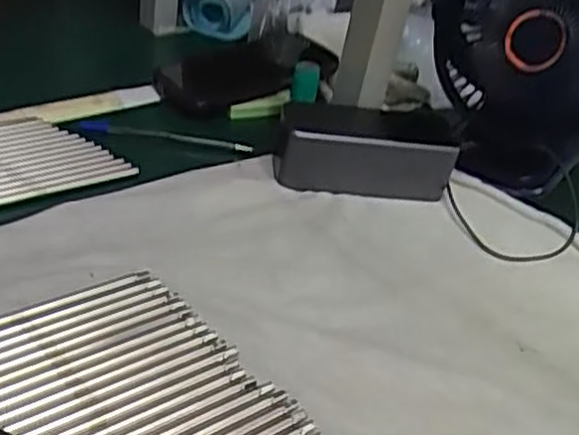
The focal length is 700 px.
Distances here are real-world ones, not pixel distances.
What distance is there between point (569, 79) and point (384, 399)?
30.6 centimetres

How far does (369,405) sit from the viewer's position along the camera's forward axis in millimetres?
381

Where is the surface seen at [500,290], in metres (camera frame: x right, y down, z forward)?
(0.138, 0.050, 0.485)

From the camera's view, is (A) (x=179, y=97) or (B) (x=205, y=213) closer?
(B) (x=205, y=213)

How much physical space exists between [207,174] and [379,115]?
14.1 cm

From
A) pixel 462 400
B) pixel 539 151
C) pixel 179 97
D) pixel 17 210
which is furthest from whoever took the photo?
pixel 179 97

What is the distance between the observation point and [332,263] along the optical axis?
0.476 meters

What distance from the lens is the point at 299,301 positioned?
44.2 centimetres

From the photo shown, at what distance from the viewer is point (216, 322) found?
0.415 meters

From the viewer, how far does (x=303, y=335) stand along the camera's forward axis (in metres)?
0.419

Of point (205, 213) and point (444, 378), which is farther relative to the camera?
point (205, 213)

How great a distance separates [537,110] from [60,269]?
379mm

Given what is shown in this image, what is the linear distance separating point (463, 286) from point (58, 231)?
27.1 cm

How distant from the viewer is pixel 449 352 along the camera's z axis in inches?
16.81

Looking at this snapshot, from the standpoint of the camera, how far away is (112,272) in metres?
0.430

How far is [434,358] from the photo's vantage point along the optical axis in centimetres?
42.0

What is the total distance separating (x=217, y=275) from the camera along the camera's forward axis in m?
0.457

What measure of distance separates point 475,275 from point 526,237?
0.257ft

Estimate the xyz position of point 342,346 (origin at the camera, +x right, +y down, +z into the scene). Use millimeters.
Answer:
(31, 77, 420)

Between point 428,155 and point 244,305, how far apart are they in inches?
8.18

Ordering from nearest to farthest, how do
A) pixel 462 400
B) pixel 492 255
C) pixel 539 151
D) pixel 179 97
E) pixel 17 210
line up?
pixel 462 400 < pixel 17 210 < pixel 492 255 < pixel 539 151 < pixel 179 97

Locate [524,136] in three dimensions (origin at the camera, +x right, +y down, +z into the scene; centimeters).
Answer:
(17.9, -5.9, 58.4)
